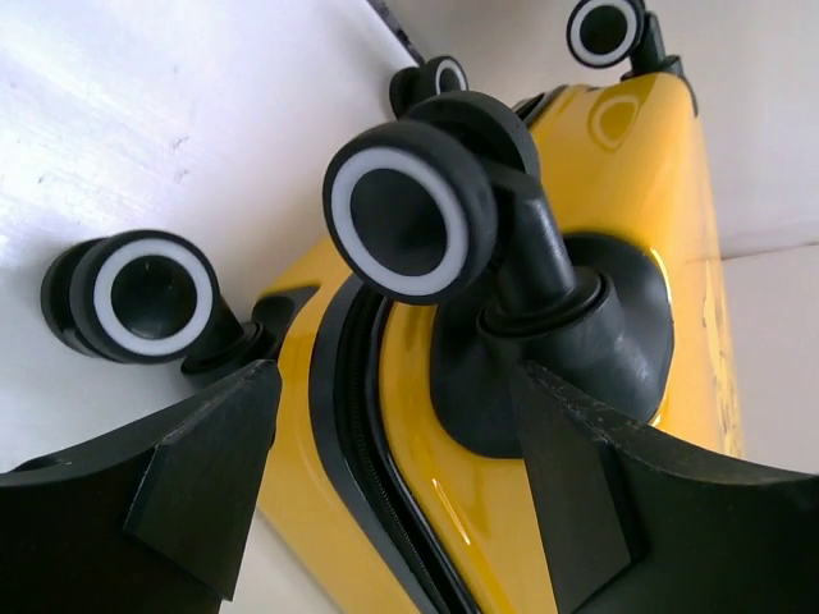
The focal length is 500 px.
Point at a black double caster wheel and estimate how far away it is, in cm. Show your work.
Position in the image: (439, 76)
Edges: (389, 98), (462, 68)
Size in pixels = √((462 − 389)² + (98 − 68)²) = 79 px
Actual size ≈ 6.8 cm
Depth = focal length × actual size ÷ size in pixels = 500 × 6.8 ÷ 79 = 43.0 cm
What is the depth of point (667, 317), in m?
0.163
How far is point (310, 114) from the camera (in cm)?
34.7
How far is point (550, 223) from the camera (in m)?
0.137
